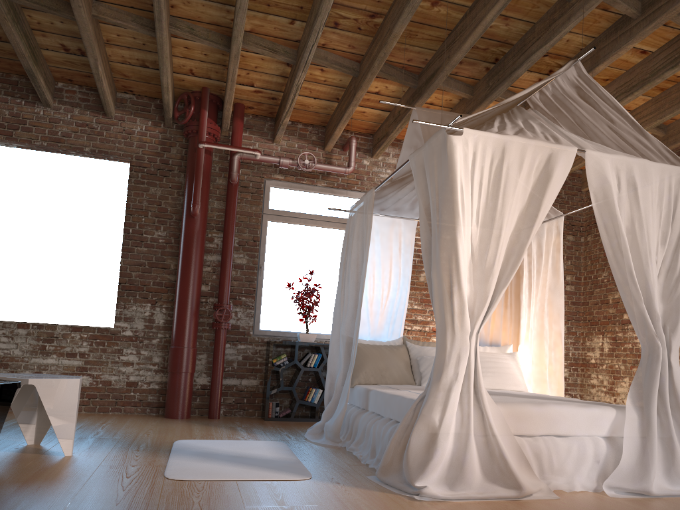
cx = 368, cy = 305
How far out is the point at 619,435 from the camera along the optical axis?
376 cm

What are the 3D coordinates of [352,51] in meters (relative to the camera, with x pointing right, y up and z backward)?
(-0.16, 2.29, -5.27)

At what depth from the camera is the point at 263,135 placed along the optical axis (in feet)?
21.8

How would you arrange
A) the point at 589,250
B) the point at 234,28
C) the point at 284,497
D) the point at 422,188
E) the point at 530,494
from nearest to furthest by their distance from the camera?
the point at 284,497, the point at 530,494, the point at 422,188, the point at 234,28, the point at 589,250

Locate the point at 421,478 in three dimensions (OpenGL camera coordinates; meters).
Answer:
(0.28, -0.93, -3.14)

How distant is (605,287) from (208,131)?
5.03m

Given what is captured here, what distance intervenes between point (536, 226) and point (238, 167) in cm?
370

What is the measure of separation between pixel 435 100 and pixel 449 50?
1.20 metres

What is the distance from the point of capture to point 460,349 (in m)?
3.32

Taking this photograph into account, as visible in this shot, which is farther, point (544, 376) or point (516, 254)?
point (544, 376)

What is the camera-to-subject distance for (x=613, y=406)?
3975mm

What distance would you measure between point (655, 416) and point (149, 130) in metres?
5.55

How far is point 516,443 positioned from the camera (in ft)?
11.1

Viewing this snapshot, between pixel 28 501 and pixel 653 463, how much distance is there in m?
3.34

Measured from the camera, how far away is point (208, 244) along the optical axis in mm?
6387

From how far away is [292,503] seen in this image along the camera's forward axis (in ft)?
9.40

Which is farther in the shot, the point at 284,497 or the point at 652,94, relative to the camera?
the point at 652,94

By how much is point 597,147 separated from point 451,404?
1.98 metres

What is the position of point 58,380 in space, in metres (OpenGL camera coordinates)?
(-1.94, -0.47, -3.67)

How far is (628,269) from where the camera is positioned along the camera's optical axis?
3.69m

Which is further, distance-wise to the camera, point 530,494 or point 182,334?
point 182,334

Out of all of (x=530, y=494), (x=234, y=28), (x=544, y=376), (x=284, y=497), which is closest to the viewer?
(x=284, y=497)

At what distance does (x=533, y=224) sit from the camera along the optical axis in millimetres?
3482
